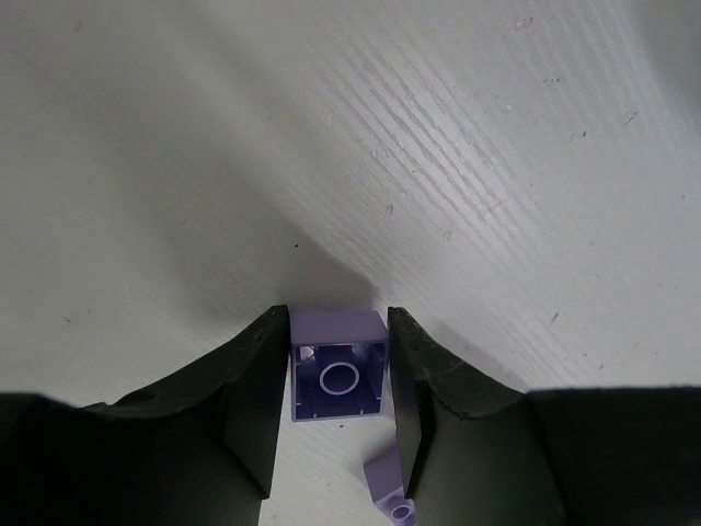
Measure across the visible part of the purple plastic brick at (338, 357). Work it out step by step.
Physical size ~ 3.5 cm
Endpoints: (338, 312), (340, 417)
Size in the image = sqrt((340 - 338)**2 + (417 - 312)**2) = 105 px
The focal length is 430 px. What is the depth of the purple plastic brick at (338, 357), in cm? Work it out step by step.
Distance = focal length * physical size / size in the image = 430 * 3.5 / 105 = 14.3 cm
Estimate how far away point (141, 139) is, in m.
0.120
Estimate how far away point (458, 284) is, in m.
0.162
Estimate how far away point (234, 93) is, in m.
0.120
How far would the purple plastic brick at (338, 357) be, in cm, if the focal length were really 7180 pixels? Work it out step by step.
Distance = focal length * physical size / size in the image = 7180 * 3.5 / 105 = 239.3 cm
